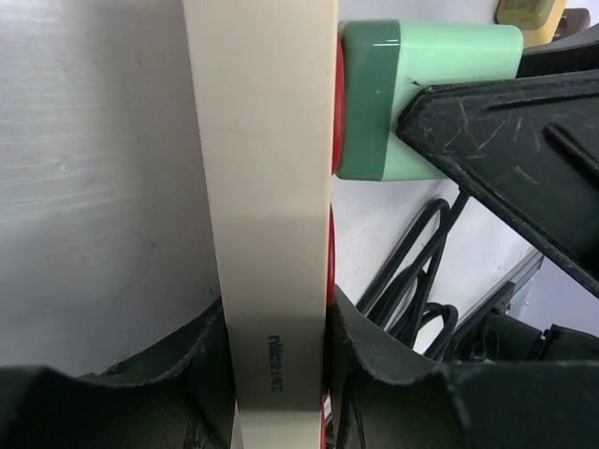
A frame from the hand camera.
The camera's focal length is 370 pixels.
If the yellow plug @ (537, 18) and the beige power strip @ (263, 53) swapped places, would the yellow plug @ (537, 18) end up farther right in the picture?
[a] yes [b] no
Answer: [b] no
Reading the image from its right edge, does the beige power strip @ (263, 53) come later than the yellow plug @ (537, 18)?
[a] yes [b] no
Answer: [a] yes
If the gripper always grabs whichever remaining object is closest to the camera, would it grab the yellow plug @ (537, 18) later than the beige power strip @ (263, 53)?
[a] yes [b] no
Answer: [a] yes
